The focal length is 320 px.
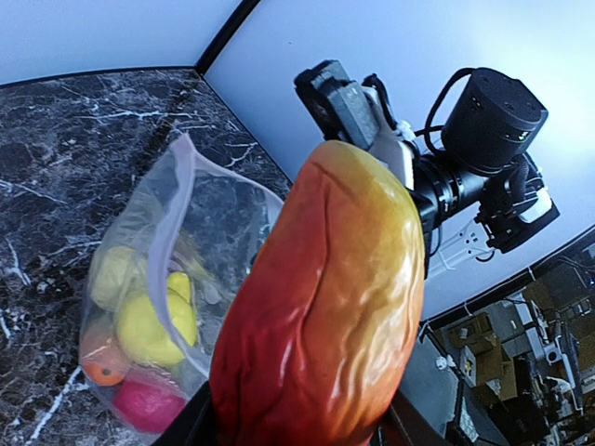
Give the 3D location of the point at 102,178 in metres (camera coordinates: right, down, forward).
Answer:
(-0.298, -0.073, 0.447)

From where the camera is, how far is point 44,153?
0.386 meters

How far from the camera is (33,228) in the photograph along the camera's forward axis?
330mm

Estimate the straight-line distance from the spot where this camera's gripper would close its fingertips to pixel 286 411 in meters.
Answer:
0.032

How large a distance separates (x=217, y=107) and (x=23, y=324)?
664mm

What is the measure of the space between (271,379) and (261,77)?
859 millimetres

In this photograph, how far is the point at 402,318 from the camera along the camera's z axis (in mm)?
71

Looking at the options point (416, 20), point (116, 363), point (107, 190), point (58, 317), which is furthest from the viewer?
point (416, 20)

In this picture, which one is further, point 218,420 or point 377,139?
point 377,139

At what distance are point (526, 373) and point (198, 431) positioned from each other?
396.9 cm

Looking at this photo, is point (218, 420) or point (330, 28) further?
point (330, 28)

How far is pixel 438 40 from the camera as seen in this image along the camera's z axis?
1.904 feet

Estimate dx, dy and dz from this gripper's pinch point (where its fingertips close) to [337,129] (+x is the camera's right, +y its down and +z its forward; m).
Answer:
(0.025, -0.107, 0.081)

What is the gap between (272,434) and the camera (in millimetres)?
63

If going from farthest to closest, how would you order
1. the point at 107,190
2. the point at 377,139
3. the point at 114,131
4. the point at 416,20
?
the point at 416,20 > the point at 114,131 > the point at 107,190 > the point at 377,139

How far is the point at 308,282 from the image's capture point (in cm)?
7.2

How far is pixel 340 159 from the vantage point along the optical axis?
0.279 ft

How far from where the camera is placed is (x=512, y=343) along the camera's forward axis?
315.6cm

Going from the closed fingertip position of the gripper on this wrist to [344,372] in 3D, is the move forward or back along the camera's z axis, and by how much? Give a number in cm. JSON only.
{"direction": "back", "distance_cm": 2.8}

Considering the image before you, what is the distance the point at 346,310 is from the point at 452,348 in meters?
3.236

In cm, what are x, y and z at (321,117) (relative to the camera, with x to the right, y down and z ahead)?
(1.8, -6.2, 17.9)

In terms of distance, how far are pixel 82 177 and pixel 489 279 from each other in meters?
0.918

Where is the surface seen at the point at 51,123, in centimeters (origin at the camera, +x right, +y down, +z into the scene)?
(-40.3, -17.1, 41.7)

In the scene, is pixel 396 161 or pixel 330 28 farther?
pixel 330 28

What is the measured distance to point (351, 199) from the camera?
77mm

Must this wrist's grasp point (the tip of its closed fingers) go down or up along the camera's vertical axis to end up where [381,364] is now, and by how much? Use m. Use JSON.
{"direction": "up", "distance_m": 0.021}

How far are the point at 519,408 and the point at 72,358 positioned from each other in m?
3.841
